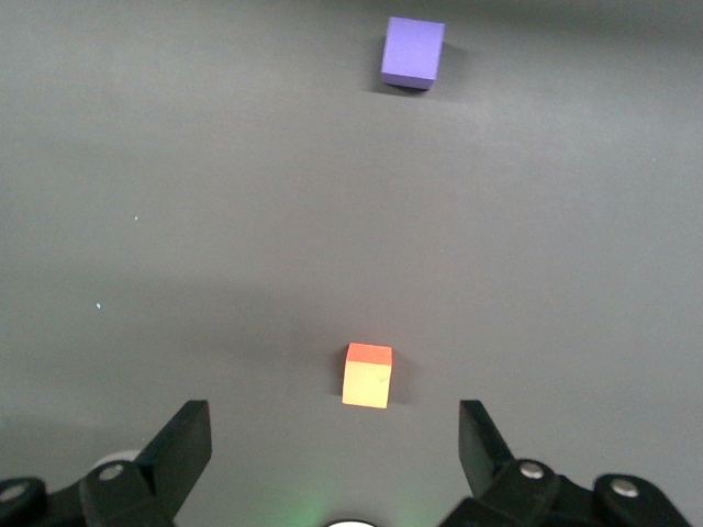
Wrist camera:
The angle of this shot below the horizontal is 78°.
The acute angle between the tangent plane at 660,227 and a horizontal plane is 0°.
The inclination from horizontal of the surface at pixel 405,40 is 1°.
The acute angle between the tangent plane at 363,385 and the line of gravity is 90°.
